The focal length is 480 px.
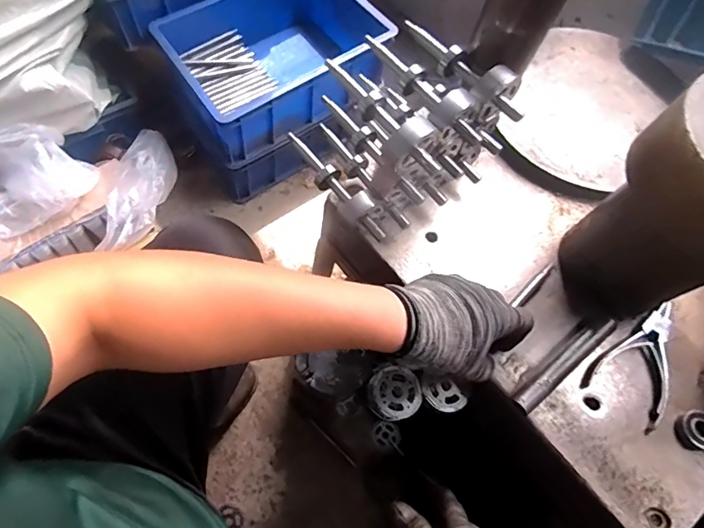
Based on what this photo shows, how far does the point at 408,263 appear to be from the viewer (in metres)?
0.546

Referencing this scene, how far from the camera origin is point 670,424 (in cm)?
50.7

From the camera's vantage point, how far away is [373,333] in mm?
394

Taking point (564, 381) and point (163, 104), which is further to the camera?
point (163, 104)

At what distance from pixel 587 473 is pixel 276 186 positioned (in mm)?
794

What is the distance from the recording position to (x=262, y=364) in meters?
0.902

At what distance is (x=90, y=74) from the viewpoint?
88.0 centimetres

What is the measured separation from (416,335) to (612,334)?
0.258m

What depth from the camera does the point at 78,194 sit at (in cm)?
83.9

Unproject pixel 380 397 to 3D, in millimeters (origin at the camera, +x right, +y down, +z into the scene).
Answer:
(26, 138, 514)

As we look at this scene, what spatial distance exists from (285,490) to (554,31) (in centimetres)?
83.7

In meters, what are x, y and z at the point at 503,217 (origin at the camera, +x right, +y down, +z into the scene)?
(0.176, -0.058, 0.595)

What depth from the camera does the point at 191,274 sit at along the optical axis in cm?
34.3

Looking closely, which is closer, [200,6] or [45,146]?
[45,146]

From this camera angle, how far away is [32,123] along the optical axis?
79.8 cm

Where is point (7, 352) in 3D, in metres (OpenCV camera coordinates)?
(-0.189, 0.048, 0.240)

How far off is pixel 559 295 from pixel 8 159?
90.6cm

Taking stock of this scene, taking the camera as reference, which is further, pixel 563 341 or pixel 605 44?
pixel 605 44

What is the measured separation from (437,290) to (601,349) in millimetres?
205

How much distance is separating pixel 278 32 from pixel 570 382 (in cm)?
93.1

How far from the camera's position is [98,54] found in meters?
0.930

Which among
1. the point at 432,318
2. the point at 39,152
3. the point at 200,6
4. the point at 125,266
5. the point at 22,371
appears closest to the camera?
the point at 22,371

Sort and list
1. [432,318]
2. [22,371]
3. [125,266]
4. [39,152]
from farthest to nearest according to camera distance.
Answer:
1. [39,152]
2. [432,318]
3. [125,266]
4. [22,371]
